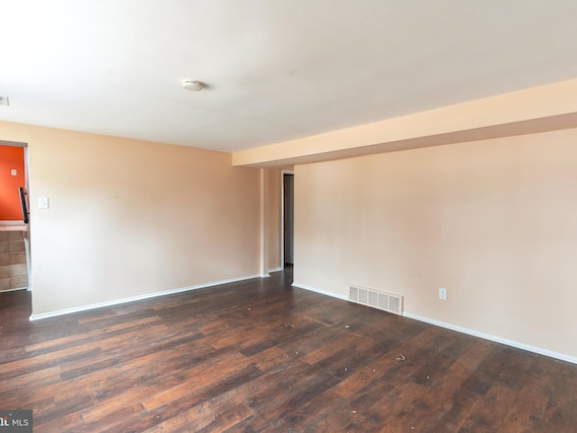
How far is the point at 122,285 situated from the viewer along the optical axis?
401 centimetres

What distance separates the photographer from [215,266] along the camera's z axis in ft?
16.2

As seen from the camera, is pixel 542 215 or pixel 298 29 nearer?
pixel 298 29

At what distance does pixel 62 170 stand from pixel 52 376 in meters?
2.32

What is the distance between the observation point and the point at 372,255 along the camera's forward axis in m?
3.94

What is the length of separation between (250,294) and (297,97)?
2.99 metres

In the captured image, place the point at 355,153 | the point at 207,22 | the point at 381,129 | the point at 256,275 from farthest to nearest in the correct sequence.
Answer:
the point at 256,275
the point at 355,153
the point at 381,129
the point at 207,22

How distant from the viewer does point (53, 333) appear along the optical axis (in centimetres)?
306

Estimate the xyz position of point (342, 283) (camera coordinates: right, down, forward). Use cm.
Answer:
(78, 97, 433)

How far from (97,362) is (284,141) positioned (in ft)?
10.3

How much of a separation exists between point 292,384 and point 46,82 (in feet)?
9.27

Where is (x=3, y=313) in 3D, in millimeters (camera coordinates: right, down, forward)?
(-3426, 1171, 3583)

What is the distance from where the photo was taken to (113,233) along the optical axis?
12.9 ft

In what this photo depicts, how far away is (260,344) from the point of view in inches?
112

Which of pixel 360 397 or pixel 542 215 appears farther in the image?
pixel 542 215

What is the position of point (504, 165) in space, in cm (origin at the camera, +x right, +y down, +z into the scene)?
(207, -49, 288)

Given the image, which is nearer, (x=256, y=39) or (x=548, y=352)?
(x=256, y=39)

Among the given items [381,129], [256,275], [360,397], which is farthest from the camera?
[256,275]

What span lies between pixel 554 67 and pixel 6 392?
164 inches

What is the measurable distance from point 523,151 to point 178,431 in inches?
138

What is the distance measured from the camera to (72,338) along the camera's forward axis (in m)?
2.95

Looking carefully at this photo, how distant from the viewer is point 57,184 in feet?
11.5

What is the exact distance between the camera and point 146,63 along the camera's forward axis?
1823 millimetres
